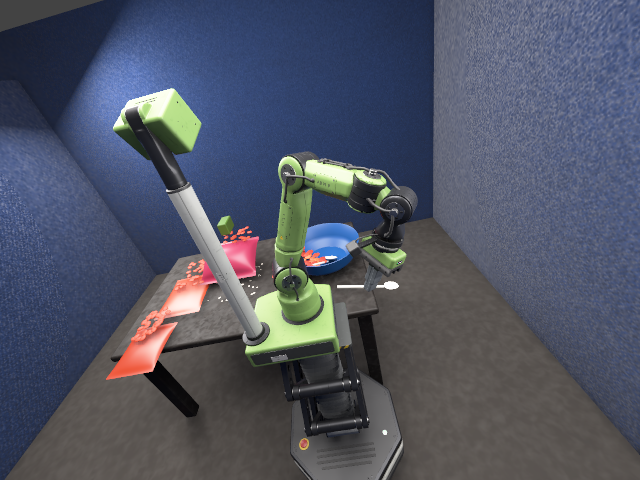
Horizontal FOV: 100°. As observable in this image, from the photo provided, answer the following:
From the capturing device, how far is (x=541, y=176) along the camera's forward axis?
1.38m

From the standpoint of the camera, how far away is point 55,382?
6.713ft

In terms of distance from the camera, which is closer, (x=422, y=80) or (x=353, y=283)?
(x=353, y=283)

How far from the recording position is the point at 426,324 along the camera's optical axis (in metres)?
1.93

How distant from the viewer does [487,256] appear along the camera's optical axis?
2.07m

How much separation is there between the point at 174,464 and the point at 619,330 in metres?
2.32

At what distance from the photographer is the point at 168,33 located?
6.905 feet

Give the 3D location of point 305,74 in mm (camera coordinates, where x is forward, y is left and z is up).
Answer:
(2287, 124, 1413)

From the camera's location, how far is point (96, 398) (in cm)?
202.2

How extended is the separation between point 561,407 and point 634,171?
1.17 metres

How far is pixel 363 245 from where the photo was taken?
1.823 ft

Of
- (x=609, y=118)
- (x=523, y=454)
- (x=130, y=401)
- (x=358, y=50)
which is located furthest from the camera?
(x=358, y=50)

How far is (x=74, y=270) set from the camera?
2363 mm

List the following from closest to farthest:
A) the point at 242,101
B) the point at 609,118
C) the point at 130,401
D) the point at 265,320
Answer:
1. the point at 265,320
2. the point at 609,118
3. the point at 130,401
4. the point at 242,101

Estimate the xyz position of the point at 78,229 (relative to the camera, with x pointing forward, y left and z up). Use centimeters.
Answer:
(247.7, 223.4, 9.7)

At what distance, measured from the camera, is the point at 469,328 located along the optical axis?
1.83m

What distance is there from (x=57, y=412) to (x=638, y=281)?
11.487 feet

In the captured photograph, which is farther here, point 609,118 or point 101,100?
point 101,100

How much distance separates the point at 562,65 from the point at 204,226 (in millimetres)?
1575

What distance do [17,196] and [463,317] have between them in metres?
3.46

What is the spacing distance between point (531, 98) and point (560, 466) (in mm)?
1720

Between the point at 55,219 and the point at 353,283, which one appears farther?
the point at 55,219

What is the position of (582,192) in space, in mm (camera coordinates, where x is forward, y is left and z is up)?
(1173, -1150, 208)
